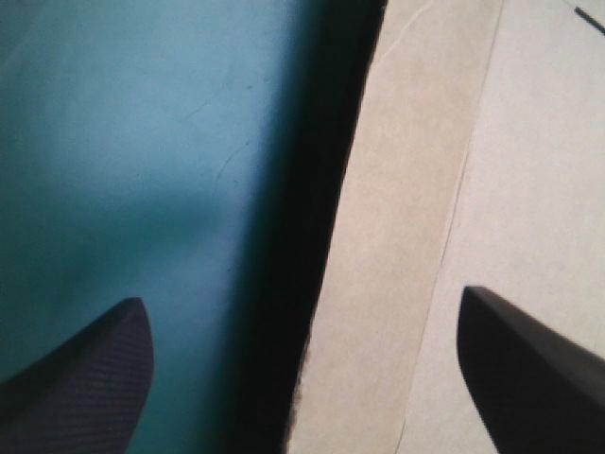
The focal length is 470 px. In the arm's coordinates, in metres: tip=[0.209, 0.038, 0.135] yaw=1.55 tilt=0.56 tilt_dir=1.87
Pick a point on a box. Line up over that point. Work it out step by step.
Box: at (406, 189)
Spot straight below the gripper: (210, 260)
Gap right in the picture ≈ 0.084 m
Gap up in the picture ≈ 0.020 m
Picture right, in the arm's axes = (cos(yaw), sin(yaw)) = (cos(1.55), sin(1.55)) = (0.021, 1.000)
Picture up, in the arm's axes = (-sin(yaw), cos(yaw)) = (-1.000, 0.021)
Move = gap right · picture right + gap up · picture up = 0.084 · (0.021, 1.000) + 0.020 · (-1.000, 0.021) = (-0.018, 0.084) m
Target = tip + move = (0.209, 0.038) + (-0.018, 0.084) = (0.191, 0.122) m
Distance to move = √((-0.018)² + 0.084²) = 0.086 m
Lined up before the move (within 0.02 m)? 0.086 ≥ 0.02, so no
